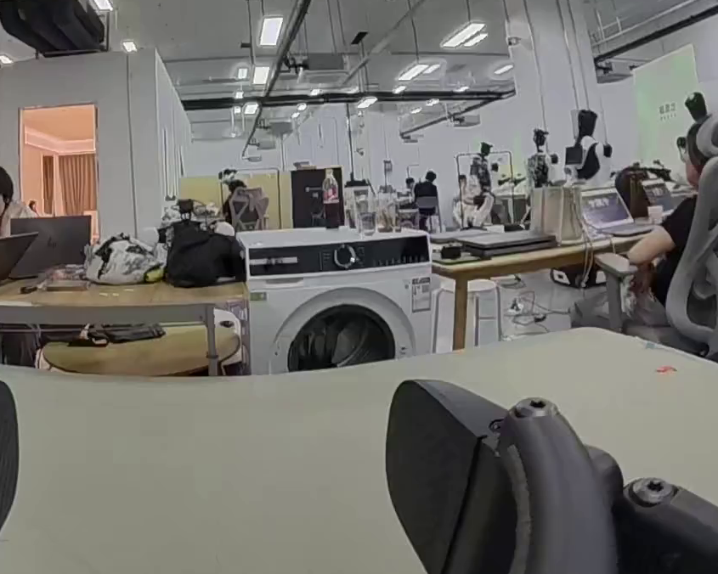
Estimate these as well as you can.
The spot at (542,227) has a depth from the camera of 178cm.
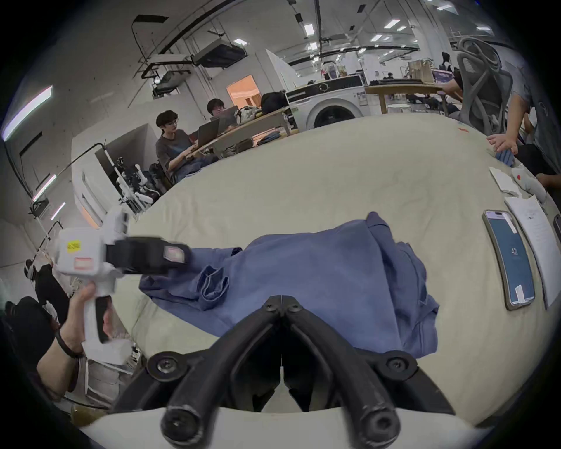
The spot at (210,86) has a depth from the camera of 429cm.
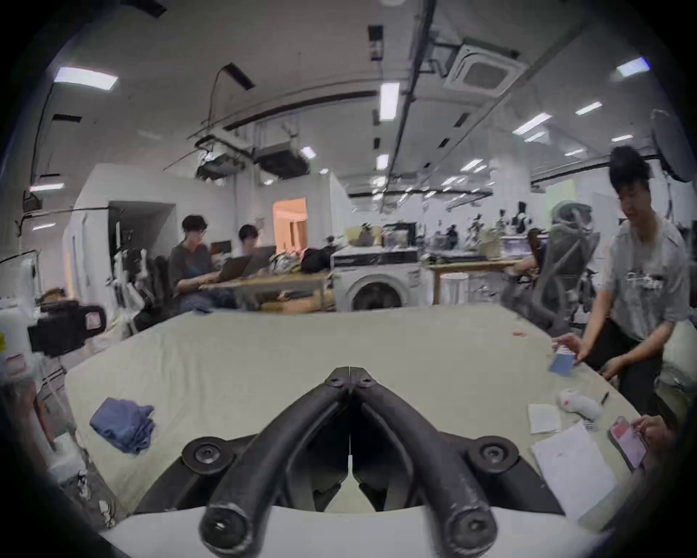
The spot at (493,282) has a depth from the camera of 318cm.
